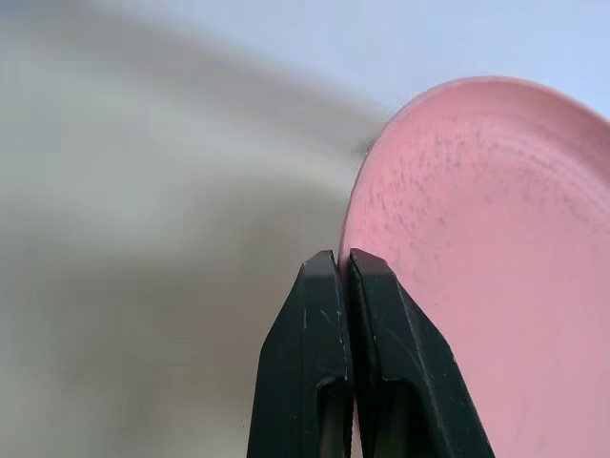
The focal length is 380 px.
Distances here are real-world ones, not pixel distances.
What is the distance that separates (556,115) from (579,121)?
0.035 feet

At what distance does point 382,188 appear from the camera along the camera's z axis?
0.133 metres

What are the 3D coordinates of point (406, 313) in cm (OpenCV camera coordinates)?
(1.9, 1.5, 7.0)

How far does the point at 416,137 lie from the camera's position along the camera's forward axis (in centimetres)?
14.6

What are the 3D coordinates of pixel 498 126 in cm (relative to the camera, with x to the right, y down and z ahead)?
(8.5, -4.6, 16.5)

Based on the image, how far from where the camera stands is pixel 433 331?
0.068 metres

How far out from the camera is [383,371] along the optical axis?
61mm

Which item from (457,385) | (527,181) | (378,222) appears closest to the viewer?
(457,385)

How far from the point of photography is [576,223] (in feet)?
0.584

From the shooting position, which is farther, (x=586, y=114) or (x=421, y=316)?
(x=586, y=114)

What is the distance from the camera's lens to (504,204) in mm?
160

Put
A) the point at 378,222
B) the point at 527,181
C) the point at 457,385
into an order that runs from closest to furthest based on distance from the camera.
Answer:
the point at 457,385
the point at 378,222
the point at 527,181

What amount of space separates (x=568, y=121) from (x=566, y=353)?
101 mm

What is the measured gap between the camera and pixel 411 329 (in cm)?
6.7

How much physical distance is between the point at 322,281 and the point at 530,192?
138mm

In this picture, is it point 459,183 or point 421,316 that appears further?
point 459,183

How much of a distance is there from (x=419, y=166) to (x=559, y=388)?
9.8 cm

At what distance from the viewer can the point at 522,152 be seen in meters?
0.172

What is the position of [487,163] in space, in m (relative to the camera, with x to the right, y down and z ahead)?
(0.079, -0.029, 0.163)

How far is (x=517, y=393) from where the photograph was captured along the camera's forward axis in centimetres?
13.2

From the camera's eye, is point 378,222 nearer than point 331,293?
No

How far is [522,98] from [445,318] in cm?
10.3

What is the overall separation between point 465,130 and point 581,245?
82 millimetres
